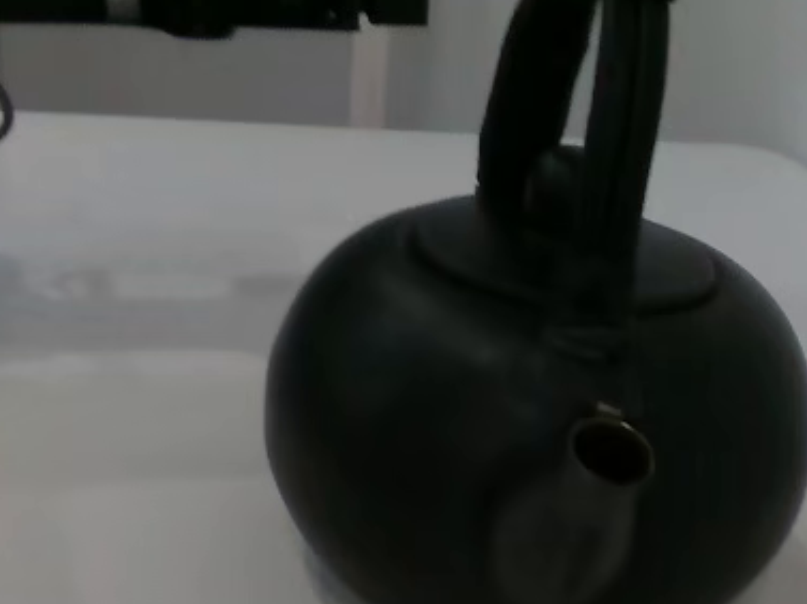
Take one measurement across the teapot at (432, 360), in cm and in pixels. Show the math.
Actual size: about 11.7 cm
Edges: (265, 415), (734, 263)
Size in pixels = sqrt((734 - 265)^2 + (415 - 263)^2) = 493 px
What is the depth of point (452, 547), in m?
0.272
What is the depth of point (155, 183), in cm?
59.5
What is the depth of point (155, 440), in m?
0.386
